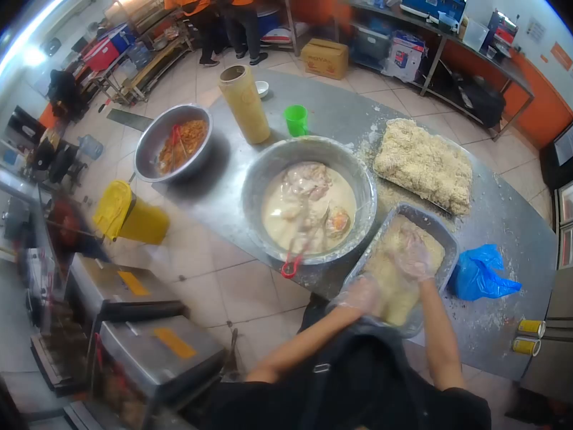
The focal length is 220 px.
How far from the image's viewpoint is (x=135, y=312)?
0.858m

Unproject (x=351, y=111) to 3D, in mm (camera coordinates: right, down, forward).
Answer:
(263, -425, 805)

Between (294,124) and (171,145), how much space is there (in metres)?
0.571

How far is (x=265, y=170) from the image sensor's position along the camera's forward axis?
0.688m

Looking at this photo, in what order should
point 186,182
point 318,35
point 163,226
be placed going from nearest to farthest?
point 186,182 < point 163,226 < point 318,35

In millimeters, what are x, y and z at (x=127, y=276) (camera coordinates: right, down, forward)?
(-995, 367, 1066)

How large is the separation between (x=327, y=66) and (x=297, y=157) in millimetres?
1798

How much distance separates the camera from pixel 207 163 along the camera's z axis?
0.801 meters

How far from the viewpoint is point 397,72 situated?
1646 millimetres

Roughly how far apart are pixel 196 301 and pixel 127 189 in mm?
974

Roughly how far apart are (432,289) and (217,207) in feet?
2.391

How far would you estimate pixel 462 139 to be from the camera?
1.805 m

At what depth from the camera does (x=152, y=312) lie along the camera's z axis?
0.990 meters

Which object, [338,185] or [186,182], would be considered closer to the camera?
[338,185]

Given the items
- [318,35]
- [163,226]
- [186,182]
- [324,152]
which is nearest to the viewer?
[324,152]

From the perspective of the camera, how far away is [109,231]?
3.803 feet

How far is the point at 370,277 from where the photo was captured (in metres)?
0.492

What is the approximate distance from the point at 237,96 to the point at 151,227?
1.515 m

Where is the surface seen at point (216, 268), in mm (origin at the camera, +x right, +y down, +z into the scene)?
(-524, 392, 1546)

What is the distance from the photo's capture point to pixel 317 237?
0.628 m

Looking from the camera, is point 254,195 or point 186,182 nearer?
point 254,195

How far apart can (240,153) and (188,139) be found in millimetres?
260

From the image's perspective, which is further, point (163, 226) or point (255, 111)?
point (163, 226)
